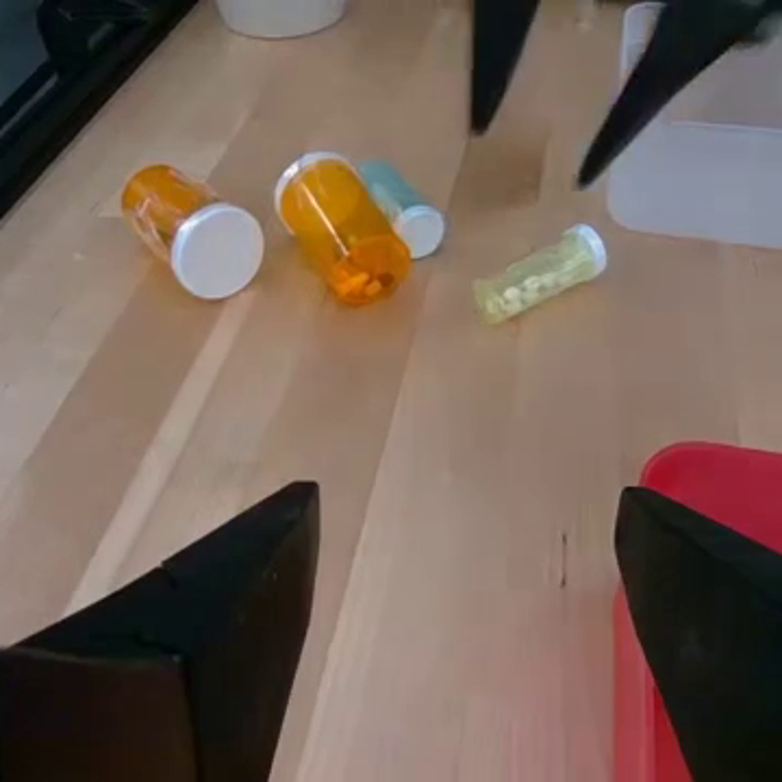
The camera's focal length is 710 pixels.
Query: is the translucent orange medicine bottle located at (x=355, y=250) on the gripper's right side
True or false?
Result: False.
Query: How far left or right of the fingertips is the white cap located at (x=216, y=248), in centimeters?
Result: Probably 10.0 cm to the left.
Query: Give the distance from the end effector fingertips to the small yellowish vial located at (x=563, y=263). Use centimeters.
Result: Something like 24.6 cm.
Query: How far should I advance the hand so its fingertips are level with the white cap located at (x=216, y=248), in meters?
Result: Around 0.232 m forward.
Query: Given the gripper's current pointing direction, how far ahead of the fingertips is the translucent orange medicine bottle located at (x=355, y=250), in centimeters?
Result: It's 23.1 cm.
